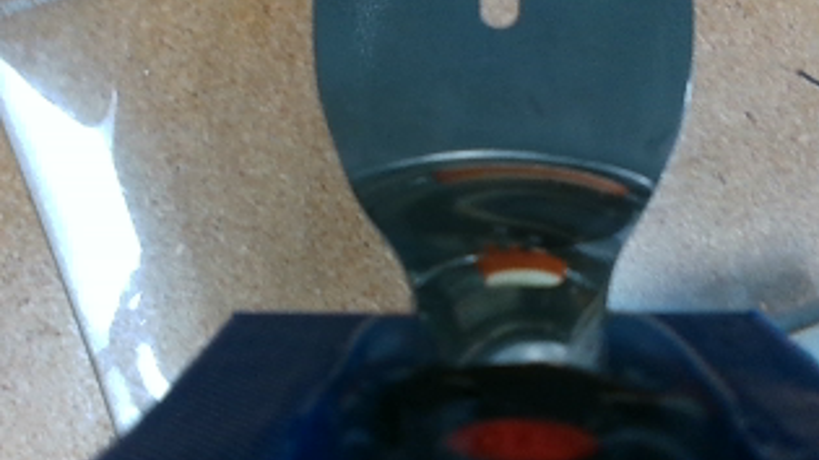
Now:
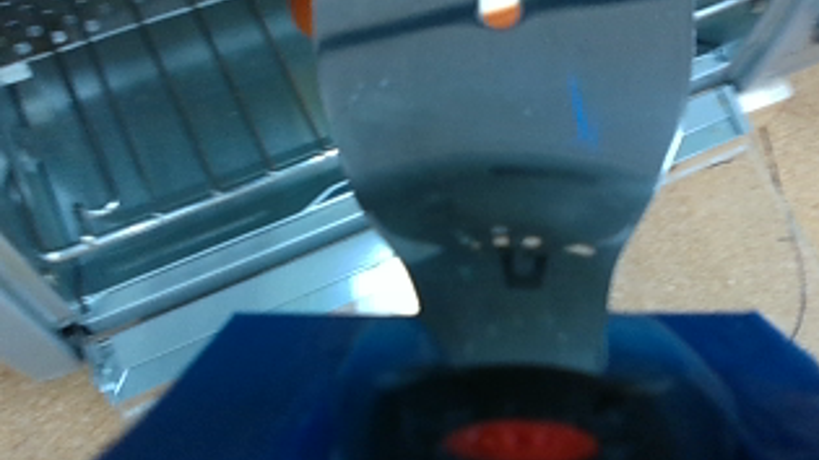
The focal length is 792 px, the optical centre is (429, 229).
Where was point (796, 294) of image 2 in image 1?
out of view
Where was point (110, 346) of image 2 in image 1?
out of view
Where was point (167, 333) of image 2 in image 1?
out of view
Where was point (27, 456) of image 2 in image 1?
out of view
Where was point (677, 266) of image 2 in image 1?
out of view
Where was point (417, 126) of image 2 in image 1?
moved
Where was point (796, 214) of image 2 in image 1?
out of view
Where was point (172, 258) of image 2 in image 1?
out of view
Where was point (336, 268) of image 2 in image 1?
out of view
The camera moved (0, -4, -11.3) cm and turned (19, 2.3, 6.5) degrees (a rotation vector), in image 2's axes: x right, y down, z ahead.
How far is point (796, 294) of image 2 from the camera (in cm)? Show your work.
In image 1: out of view, so can't triangulate
Estimated depth ≈ 39.5 cm
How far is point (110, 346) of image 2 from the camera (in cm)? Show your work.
In image 1: out of view, so can't triangulate
Estimated depth ≈ 28.2 cm
